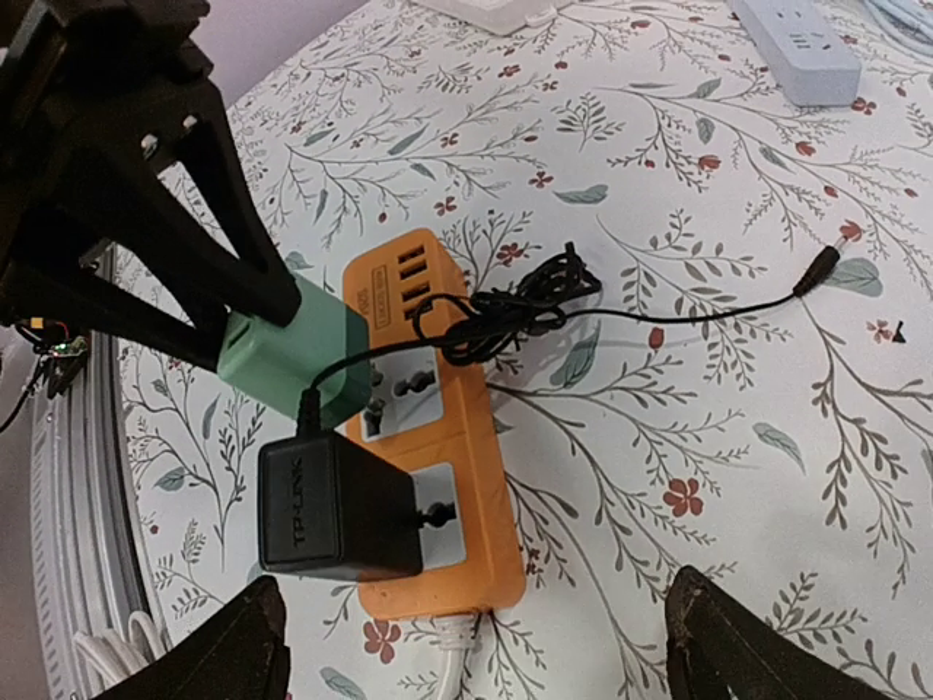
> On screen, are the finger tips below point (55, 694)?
No.
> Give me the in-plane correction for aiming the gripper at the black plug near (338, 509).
3.1 centimeters left, 0.7 centimeters up.
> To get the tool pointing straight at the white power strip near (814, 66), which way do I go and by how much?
17.6 centimeters right, 14.1 centimeters up.
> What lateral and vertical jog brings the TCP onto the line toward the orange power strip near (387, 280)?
3.4 centimeters left, 2.8 centimeters up.
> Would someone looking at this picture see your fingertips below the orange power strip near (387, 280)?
Yes.
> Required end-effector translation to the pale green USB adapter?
5.6 centimeters left, 2.8 centimeters up, 5.5 centimeters forward.
